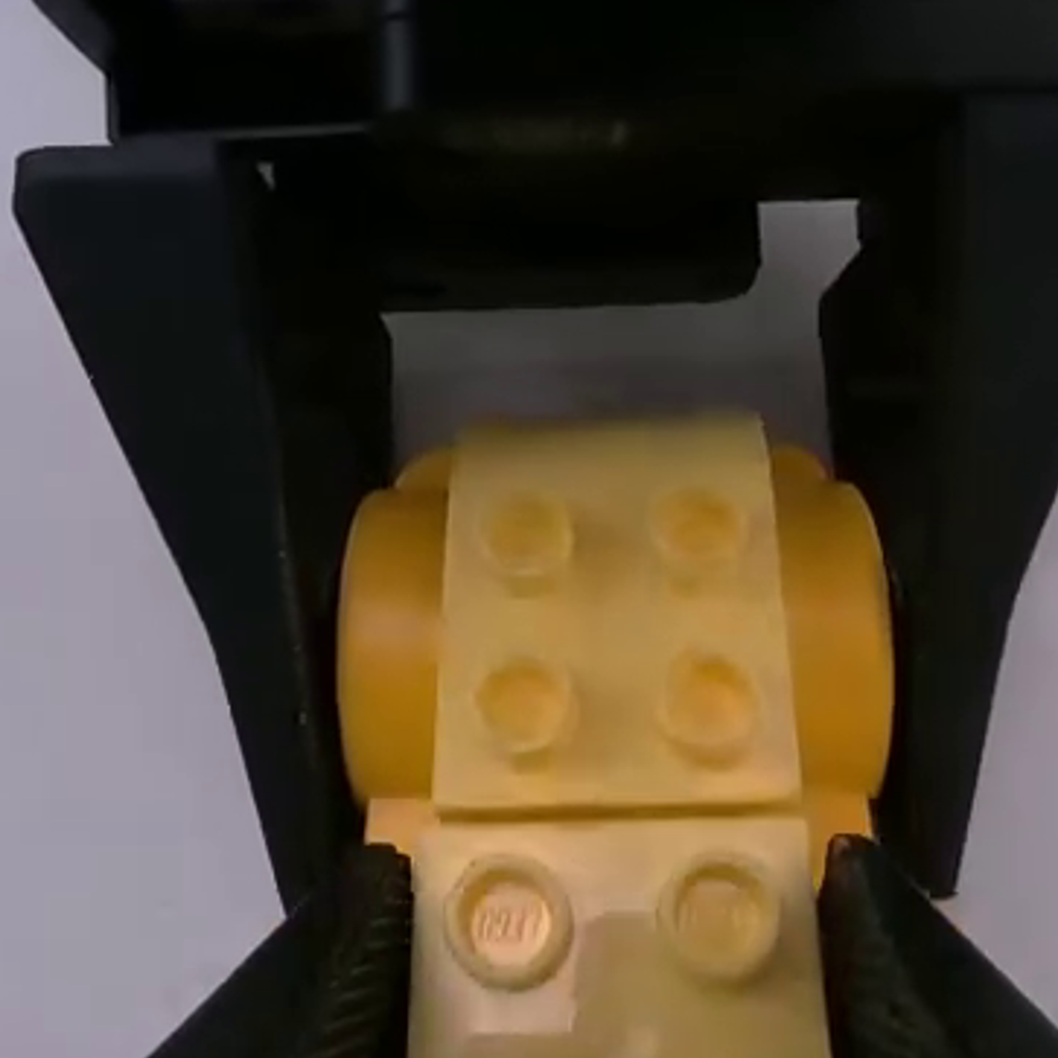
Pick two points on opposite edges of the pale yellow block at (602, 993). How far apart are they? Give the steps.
Real span ≈ 3.1 cm
Edges: (412, 993), (820, 993)
Apparent span = 820 - 412 = 408 px
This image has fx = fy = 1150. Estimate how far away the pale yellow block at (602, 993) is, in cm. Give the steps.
Distance = focal length · real span / apparent span = 1150 · 3.1 / 408 = 8.7 cm
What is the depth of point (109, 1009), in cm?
12.4
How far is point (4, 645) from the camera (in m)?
0.146
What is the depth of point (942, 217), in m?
0.097
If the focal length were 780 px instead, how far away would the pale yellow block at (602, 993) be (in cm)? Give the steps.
Distance = focal length · real span / apparent span = 780 · 3.1 / 408 = 5.9 cm
